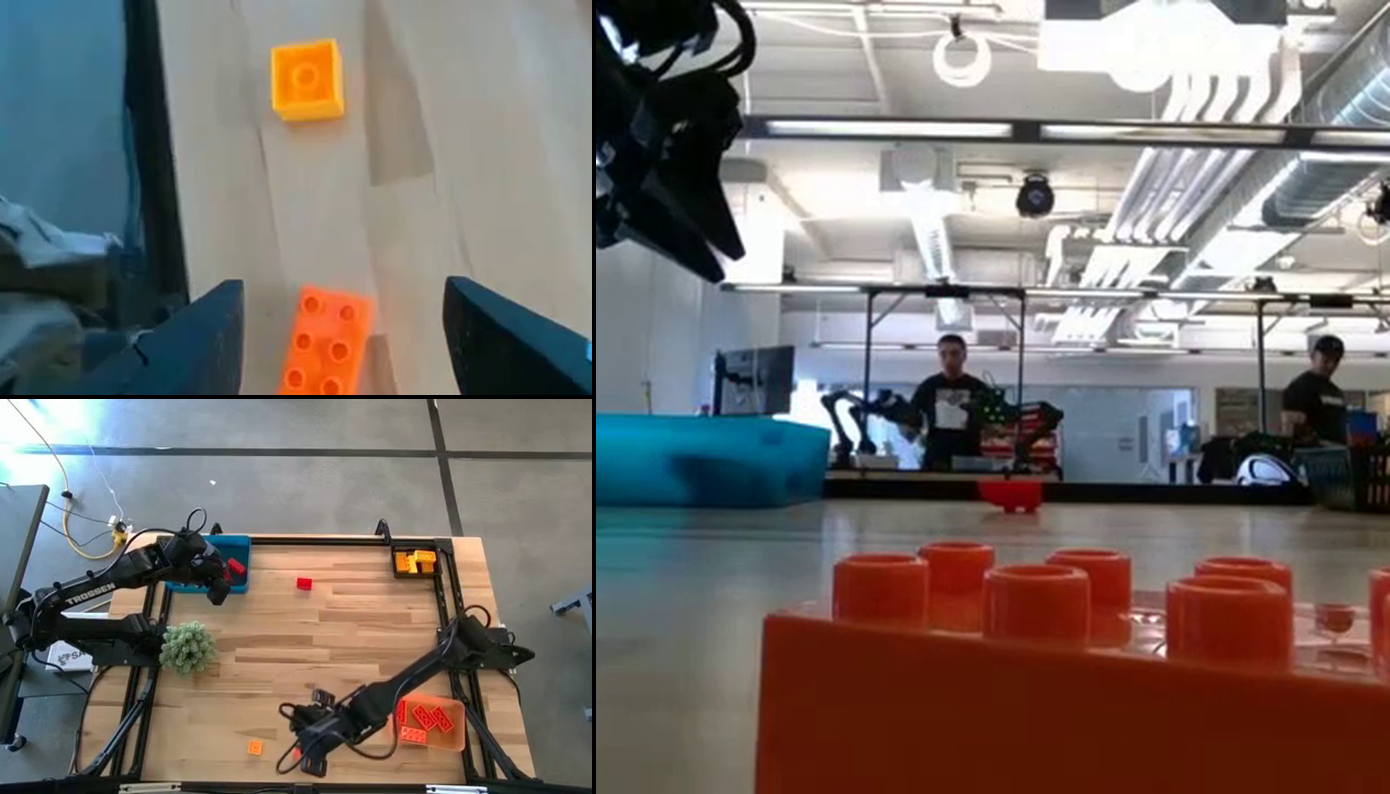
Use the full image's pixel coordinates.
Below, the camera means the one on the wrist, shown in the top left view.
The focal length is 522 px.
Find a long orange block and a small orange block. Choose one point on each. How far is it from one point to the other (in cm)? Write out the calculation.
Long orange block: pixel (321, 364), depth ≈ 21.8 cm
Small orange block: pixel (307, 80), depth ≈ 24.5 cm
Difference across the image ≈ 12.6 cm
Depth difference = 24.5 − 21.8 = 2.7 cm
Straight-line distance = √(difference across the image² + depth difference²) = √(12.6² + 2.7²) = 12.9 cm
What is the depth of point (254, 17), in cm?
28.2
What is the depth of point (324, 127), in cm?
25.9
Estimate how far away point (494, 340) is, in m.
0.08
